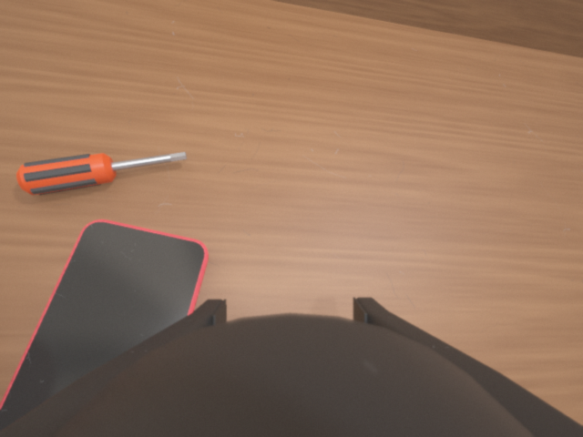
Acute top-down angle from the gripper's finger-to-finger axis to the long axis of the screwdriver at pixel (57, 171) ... 17°
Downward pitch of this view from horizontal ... 65°
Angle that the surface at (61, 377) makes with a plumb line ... 90°
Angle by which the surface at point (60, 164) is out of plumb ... 82°
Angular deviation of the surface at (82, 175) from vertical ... 36°
